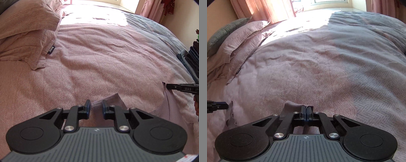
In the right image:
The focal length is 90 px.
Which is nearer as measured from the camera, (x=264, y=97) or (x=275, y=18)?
(x=264, y=97)

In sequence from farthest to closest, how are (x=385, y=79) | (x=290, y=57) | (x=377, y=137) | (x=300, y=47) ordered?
(x=300, y=47) > (x=290, y=57) > (x=385, y=79) > (x=377, y=137)

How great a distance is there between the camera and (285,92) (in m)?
0.180

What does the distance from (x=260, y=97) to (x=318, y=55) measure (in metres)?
0.179

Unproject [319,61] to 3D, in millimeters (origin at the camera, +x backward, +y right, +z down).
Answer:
(-222, 32, -61)

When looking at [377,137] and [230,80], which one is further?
[230,80]

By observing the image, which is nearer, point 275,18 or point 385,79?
point 385,79

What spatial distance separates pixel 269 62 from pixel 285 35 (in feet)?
0.814

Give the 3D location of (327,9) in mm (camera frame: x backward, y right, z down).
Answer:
(-1208, 373, -1383)

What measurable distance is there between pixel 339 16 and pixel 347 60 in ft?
1.552

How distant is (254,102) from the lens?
0.179m

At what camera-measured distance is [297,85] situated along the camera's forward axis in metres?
0.189

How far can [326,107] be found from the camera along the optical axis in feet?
0.486

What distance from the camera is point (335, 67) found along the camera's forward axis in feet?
0.640

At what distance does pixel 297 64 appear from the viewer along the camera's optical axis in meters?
0.235

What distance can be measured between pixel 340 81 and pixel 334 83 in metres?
0.012

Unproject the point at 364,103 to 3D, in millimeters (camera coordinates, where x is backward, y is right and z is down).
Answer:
(-130, 94, 28)

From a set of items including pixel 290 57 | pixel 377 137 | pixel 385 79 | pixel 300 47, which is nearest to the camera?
pixel 377 137

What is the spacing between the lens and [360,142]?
0.044 metres

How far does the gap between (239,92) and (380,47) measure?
0.443 meters

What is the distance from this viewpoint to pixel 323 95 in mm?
164

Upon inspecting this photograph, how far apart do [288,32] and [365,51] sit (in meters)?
0.422

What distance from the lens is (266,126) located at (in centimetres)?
6.5
